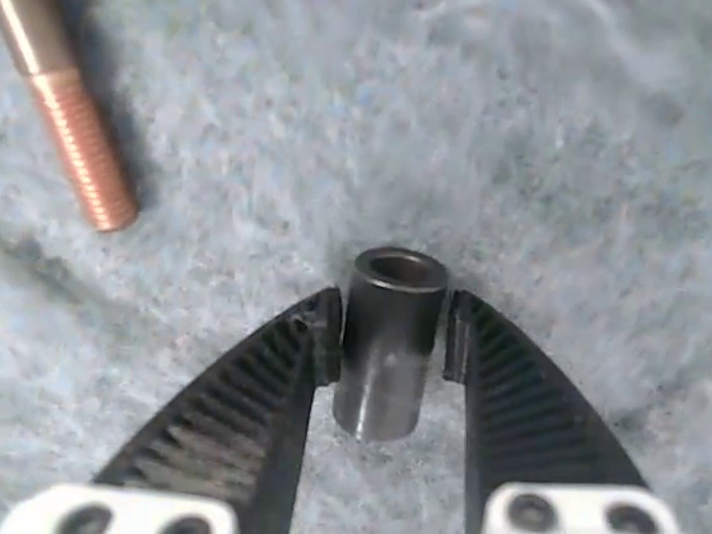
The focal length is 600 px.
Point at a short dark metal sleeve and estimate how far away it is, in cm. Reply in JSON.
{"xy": [390, 366], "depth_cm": 11.4}
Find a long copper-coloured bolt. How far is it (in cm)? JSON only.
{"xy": [44, 68], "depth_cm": 10.2}
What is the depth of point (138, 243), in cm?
12.1
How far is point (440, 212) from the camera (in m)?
0.121
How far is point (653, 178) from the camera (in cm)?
12.0
